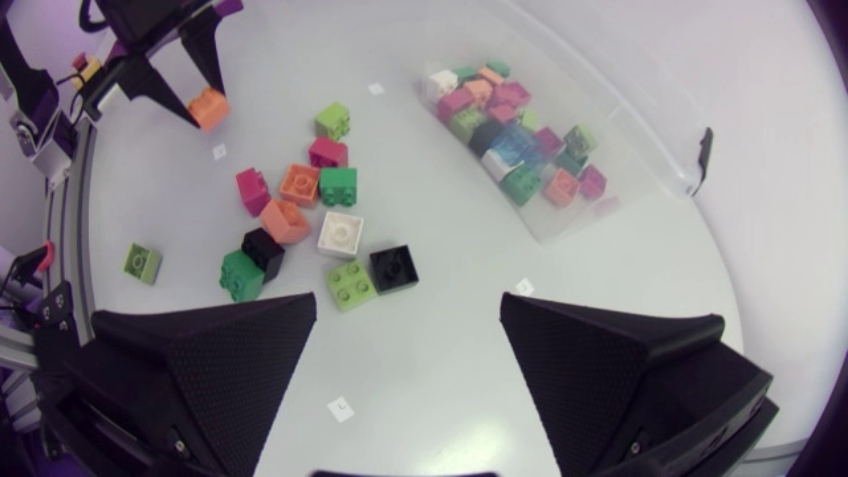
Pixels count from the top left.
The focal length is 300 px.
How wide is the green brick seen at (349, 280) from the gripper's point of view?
Roughly 3cm.
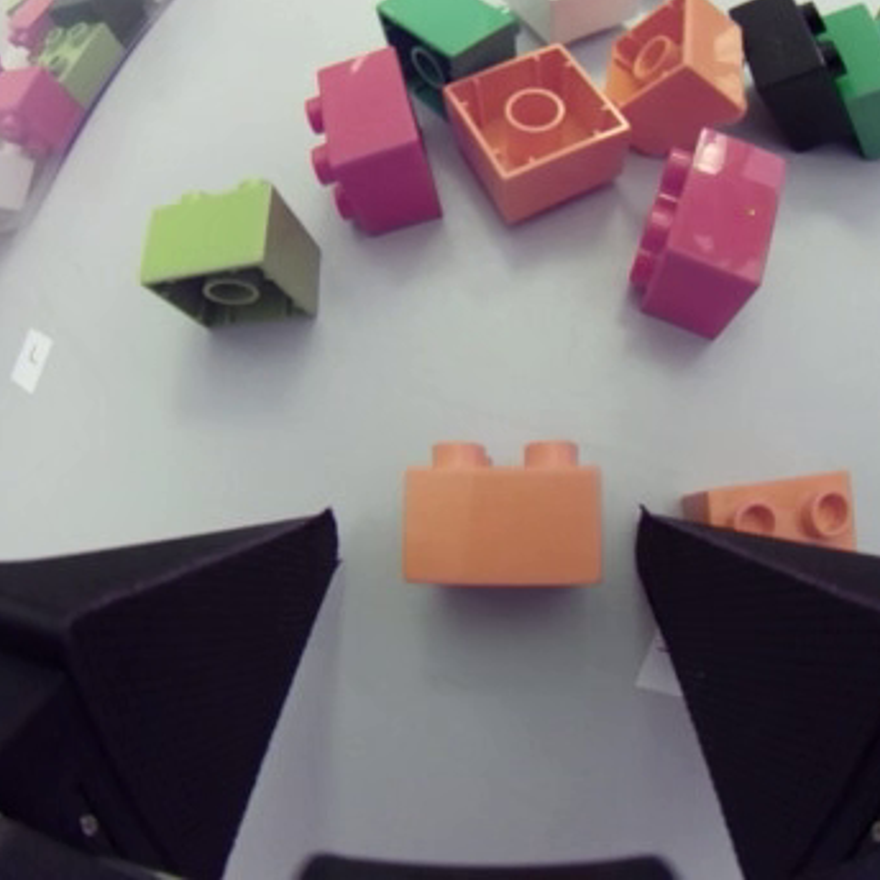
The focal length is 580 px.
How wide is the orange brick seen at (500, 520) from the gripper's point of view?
Roughly 2cm.
